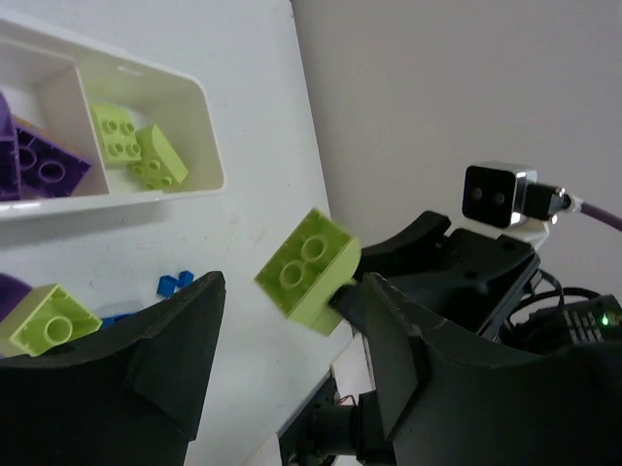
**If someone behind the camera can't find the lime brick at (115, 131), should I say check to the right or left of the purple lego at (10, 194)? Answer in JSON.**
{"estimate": "right"}

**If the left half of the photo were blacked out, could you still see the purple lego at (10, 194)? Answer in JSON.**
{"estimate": "no"}

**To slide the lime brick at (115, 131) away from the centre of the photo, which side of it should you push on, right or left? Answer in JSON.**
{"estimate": "right"}

